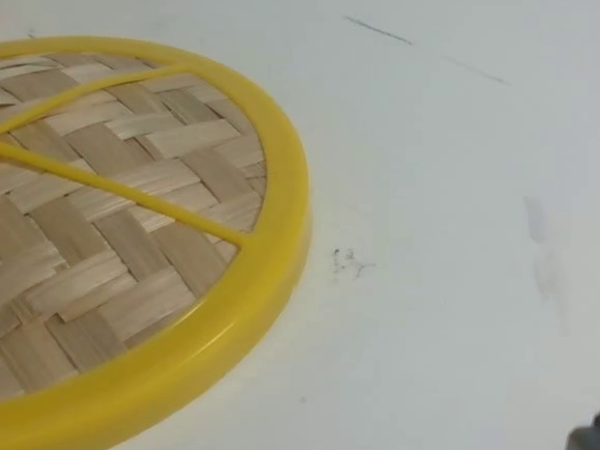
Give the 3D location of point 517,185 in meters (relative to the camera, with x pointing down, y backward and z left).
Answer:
(-0.014, -0.347, -0.078)

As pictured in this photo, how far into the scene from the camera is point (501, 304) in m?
0.30

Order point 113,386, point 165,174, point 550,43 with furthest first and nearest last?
point 550,43
point 165,174
point 113,386

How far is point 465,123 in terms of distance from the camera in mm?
375

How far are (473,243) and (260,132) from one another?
8.4 cm

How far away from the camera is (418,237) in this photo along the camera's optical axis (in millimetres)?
329

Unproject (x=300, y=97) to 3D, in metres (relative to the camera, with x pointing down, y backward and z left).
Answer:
(-0.053, -0.394, 0.000)

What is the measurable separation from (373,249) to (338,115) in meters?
0.08

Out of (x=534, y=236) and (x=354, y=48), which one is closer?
(x=534, y=236)

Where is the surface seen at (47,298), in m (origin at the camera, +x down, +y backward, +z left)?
(0.022, -0.278, 0.076)

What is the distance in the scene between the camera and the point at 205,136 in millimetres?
334

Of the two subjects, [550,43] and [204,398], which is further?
[550,43]

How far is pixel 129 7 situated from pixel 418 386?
0.26 meters

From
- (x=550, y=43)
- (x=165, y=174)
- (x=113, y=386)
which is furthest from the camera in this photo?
(x=550, y=43)

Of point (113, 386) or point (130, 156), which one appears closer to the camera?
point (113, 386)

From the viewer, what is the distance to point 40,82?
355mm

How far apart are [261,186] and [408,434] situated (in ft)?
0.32

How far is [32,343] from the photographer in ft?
0.88

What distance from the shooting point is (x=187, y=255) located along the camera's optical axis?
291 mm

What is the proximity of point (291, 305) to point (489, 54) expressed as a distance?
6.39 inches

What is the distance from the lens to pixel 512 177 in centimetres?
35.0

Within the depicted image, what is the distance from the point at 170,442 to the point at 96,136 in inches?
4.53

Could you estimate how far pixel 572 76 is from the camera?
393 mm
